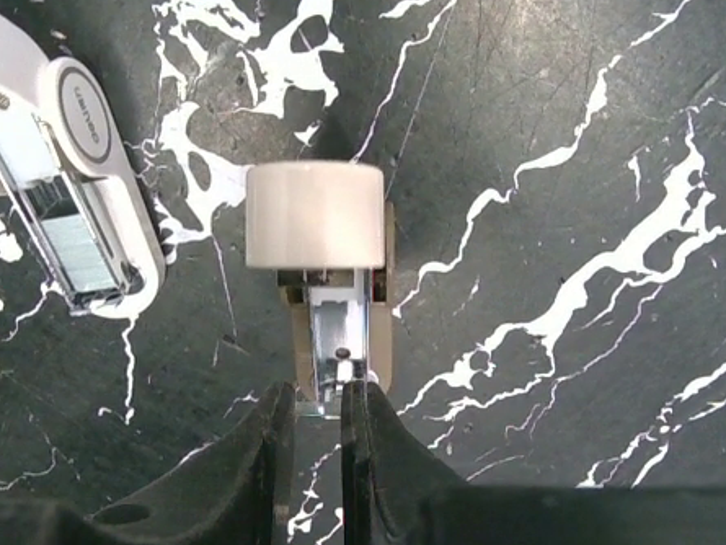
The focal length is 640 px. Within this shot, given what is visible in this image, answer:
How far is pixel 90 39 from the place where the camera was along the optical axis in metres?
0.15

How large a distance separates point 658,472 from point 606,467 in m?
0.02

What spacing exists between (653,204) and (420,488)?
0.12 meters

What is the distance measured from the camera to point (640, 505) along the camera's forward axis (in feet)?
0.11

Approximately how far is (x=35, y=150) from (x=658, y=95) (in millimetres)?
143

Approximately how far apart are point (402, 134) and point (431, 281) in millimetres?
41

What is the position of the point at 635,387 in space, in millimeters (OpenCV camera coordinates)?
(82, 35, 192)

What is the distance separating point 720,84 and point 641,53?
0.068 feet

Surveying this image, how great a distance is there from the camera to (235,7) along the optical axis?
14.7cm

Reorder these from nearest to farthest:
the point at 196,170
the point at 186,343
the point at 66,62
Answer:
the point at 66,62, the point at 196,170, the point at 186,343

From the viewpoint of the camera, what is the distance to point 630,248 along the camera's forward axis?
17.2cm

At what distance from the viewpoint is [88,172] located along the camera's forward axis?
5.60 inches

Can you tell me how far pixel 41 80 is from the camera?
133mm

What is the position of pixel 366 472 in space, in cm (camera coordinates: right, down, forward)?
(0.0, 2.8, 8.8)

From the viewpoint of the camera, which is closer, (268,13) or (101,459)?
(268,13)

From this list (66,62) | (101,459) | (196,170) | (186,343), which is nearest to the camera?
(66,62)

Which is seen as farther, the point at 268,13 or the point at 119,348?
the point at 119,348

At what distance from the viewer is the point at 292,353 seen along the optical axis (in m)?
0.18

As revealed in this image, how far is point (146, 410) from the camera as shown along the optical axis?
0.20 m

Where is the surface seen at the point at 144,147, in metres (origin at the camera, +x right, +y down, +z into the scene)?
(-0.054, -0.031, 0.161)

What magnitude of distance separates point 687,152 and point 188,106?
122 mm

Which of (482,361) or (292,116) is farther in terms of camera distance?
(482,361)

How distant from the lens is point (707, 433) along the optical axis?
0.652ft
